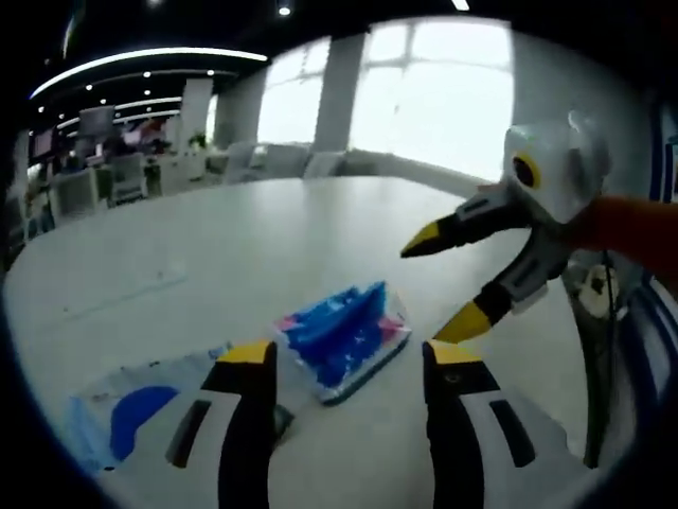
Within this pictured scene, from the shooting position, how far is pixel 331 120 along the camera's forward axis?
2571 millimetres

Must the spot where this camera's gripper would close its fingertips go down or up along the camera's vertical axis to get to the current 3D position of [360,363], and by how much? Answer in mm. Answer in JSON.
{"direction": "down", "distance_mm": 56}

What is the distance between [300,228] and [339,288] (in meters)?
0.225

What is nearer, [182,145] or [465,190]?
[465,190]

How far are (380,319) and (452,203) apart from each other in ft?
3.478

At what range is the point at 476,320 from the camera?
13.1 cm

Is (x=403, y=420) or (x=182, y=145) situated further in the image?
(x=182, y=145)

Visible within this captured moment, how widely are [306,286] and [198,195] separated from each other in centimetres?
62.5

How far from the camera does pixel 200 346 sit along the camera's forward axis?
0.177 m

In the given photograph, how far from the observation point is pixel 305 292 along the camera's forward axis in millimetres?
292

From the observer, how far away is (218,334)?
0.647 feet

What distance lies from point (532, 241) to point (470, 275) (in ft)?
0.978

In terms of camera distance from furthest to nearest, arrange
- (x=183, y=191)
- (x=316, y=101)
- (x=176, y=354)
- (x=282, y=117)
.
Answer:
1. (x=282, y=117)
2. (x=316, y=101)
3. (x=183, y=191)
4. (x=176, y=354)

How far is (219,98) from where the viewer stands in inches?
180.49

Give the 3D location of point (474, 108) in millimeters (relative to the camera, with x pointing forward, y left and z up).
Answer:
(1500, -1134, 1264)

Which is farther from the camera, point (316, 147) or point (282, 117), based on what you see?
point (282, 117)

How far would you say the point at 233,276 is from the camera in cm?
29.3

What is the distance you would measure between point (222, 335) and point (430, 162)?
2.202 m

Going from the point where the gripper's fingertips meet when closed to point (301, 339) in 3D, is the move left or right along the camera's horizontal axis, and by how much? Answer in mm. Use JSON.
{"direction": "left", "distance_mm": 36}

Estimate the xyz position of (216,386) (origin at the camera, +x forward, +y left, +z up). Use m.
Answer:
(0.063, 0.050, -0.052)

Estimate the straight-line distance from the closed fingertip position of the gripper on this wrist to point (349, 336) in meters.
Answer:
0.095

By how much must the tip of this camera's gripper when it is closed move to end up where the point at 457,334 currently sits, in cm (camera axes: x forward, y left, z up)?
(1.0, -7.8, -0.8)

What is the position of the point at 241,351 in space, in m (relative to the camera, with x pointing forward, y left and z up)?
(0.092, 0.052, -0.049)

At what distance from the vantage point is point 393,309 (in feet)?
0.887

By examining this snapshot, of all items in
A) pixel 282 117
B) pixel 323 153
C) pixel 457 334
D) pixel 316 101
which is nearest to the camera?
pixel 457 334

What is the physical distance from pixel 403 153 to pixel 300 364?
2329mm

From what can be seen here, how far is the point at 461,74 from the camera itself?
1437 mm
